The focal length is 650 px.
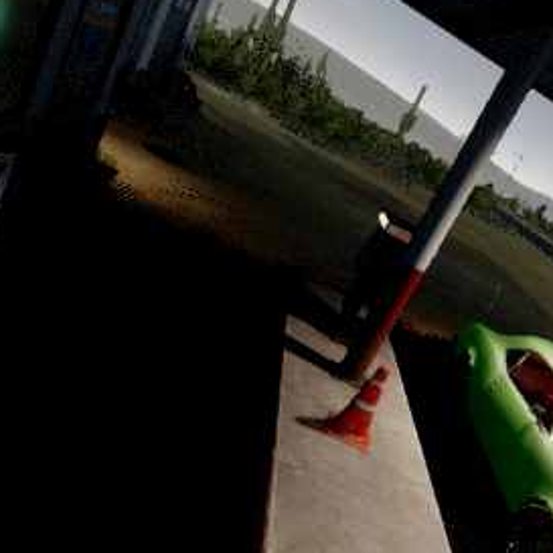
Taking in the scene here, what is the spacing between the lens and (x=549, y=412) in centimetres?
633

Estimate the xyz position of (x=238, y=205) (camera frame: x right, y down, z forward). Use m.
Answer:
(-0.58, -1.20, 12.28)

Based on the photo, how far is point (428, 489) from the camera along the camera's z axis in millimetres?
5248

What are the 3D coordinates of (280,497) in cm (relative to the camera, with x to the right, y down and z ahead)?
(4, 150, 432)

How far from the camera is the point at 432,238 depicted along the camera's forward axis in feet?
20.0

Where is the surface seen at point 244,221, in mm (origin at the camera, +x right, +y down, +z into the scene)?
(-441, -848, 11337)

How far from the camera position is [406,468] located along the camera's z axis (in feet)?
17.8

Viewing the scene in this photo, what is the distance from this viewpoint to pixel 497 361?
22.5ft

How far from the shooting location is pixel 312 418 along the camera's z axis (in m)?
5.55

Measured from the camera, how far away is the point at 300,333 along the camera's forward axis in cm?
727

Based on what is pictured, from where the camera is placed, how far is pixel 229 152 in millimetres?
16961

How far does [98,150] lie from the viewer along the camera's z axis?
10108 millimetres
